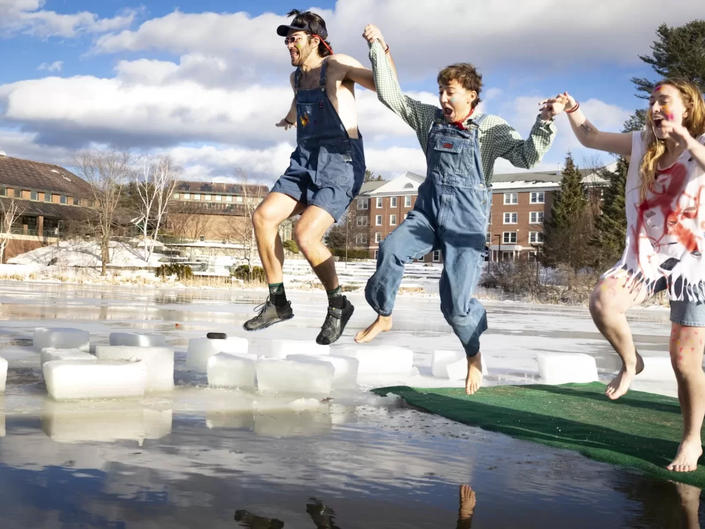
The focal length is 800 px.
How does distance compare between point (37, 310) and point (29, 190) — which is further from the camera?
point (29, 190)

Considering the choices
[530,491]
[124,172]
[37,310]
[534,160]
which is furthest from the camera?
[124,172]

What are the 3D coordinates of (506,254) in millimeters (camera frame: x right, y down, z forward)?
(13655, -862, 71157)

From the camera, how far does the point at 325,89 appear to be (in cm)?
530

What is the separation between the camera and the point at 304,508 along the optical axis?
280cm

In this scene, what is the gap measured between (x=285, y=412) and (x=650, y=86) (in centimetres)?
4156

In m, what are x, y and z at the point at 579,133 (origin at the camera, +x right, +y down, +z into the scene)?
(1.22, -0.70, 4.29)

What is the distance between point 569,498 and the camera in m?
3.11

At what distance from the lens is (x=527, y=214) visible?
70948 mm

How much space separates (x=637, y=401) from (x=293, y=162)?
10.1ft

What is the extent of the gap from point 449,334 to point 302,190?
7157mm

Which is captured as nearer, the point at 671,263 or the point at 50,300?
the point at 671,263

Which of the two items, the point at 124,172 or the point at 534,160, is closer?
the point at 534,160

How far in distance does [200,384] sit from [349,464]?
2809mm

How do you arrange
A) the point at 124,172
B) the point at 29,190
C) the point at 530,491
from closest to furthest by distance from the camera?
the point at 530,491 < the point at 124,172 < the point at 29,190

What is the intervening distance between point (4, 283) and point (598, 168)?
40.7m

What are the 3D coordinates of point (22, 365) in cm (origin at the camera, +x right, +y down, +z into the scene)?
(-271, 83, 661)

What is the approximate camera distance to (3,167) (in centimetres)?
5799

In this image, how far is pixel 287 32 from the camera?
536cm

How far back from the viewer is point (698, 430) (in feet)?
12.3

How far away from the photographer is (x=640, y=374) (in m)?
7.50

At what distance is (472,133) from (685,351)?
1700 mm

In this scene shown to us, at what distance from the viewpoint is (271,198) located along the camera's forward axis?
17.6 feet
